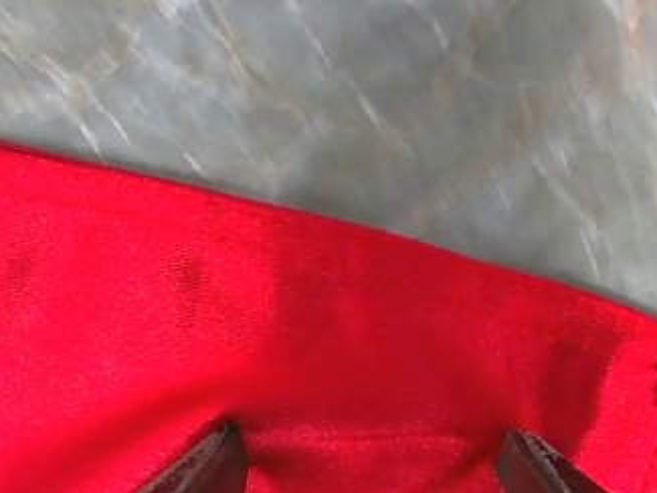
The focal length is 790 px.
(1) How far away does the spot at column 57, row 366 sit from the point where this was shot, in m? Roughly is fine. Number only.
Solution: 0.15
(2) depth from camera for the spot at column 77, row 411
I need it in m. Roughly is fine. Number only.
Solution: 0.15
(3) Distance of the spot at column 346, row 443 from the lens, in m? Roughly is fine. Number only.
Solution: 0.15
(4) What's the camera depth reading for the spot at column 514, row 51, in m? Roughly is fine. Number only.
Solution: 0.13
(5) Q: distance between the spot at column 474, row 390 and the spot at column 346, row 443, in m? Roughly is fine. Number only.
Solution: 0.03
